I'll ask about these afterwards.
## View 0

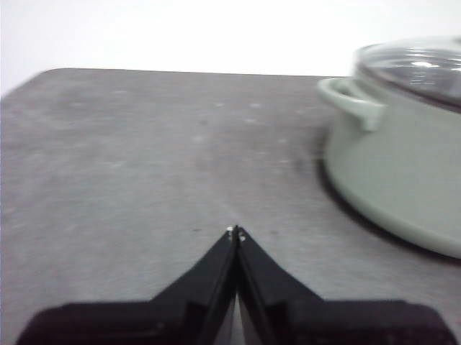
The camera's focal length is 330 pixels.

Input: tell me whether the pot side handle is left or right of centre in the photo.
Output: right
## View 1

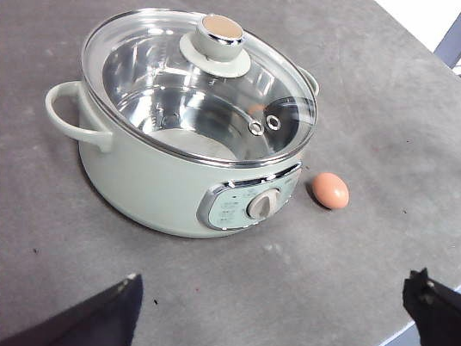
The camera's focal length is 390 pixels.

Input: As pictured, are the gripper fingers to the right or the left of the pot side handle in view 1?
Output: right
